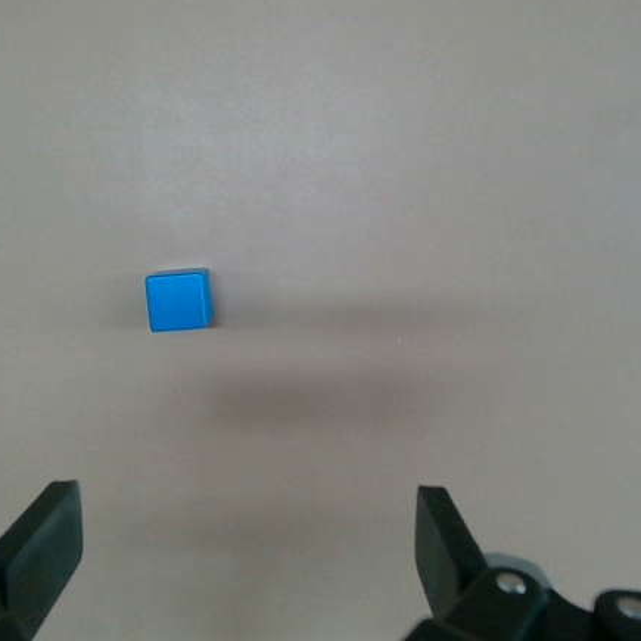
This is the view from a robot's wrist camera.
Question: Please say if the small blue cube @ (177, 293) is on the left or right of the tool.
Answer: left

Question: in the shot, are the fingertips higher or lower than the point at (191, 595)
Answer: higher

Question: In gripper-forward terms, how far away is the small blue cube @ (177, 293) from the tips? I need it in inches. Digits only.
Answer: 13.3

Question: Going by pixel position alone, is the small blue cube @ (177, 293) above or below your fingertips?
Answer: above

